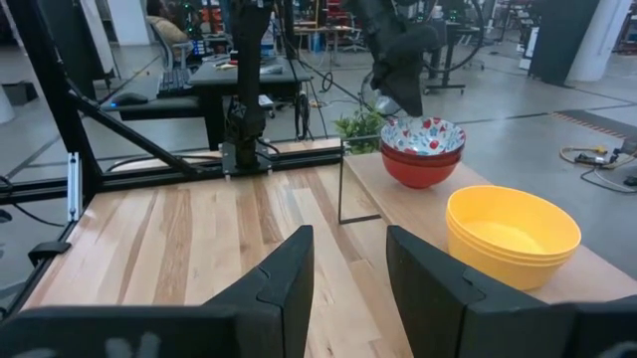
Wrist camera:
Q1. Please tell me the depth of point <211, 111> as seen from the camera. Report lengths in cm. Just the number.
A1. 123.8

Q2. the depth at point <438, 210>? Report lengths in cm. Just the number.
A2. 43.6

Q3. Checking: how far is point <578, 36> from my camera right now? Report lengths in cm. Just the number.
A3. 477.4

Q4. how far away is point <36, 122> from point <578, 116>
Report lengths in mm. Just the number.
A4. 6442

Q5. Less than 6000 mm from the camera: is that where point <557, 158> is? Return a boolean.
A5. True

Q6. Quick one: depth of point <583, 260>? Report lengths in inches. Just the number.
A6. 13.9

